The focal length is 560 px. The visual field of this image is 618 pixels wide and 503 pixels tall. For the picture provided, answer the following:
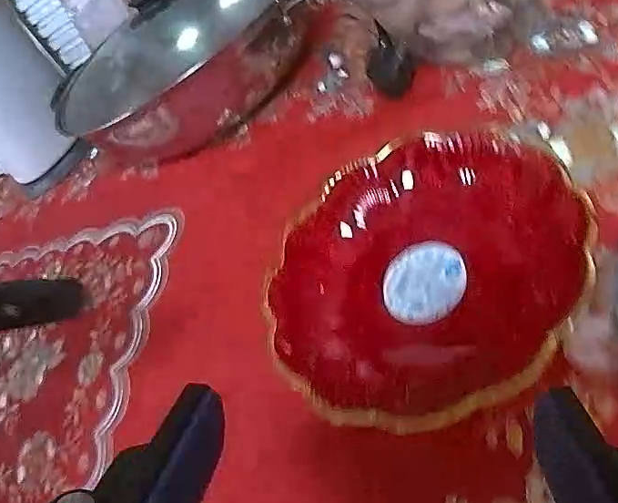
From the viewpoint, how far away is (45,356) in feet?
1.36

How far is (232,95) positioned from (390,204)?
187 millimetres

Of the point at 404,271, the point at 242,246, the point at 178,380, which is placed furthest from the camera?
the point at 242,246

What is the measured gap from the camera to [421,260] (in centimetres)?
28.5

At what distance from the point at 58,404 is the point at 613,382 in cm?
35.8

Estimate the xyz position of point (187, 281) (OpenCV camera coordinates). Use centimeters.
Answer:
(-8.3, 2.0, 37.6)

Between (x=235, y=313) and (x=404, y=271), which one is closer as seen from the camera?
(x=404, y=271)

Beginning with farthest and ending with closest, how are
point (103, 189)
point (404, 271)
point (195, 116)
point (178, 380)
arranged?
point (103, 189) > point (195, 116) > point (178, 380) > point (404, 271)

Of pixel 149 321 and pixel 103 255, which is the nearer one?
pixel 149 321

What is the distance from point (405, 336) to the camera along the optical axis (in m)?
0.27

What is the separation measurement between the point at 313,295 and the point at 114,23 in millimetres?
1022

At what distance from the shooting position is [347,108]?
0.40 meters

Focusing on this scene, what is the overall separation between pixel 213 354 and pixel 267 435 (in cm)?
6.9

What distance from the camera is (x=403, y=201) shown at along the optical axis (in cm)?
29.8

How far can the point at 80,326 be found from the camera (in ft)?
1.35

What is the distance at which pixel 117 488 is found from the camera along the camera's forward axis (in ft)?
0.28

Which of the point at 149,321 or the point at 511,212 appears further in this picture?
the point at 149,321

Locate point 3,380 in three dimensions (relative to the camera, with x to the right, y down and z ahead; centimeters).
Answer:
(-27.1, 11.2, 43.2)

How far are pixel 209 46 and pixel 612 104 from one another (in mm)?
395

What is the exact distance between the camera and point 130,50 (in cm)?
54.4

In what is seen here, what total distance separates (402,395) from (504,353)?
0.155ft

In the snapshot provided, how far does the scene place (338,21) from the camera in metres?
0.49

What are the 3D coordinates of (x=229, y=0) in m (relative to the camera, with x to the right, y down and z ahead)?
(-0.084, -0.248, 0.517)
